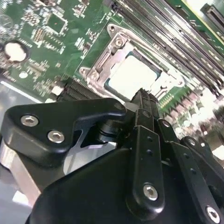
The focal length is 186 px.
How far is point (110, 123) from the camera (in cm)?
10.5
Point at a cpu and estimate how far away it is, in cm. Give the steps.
Pixel: (131, 75)
Edges: (120, 93), (144, 63)
Size in pixels = √((144 − 120)² + (93 − 63)²) = 38 px
Real size ≈ 4.4 cm
Distance from the camera = focal length × real size / size in pixels = 186 × 4.4 / 38 = 21.5 cm
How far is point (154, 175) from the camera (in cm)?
7.0
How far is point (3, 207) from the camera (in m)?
0.134
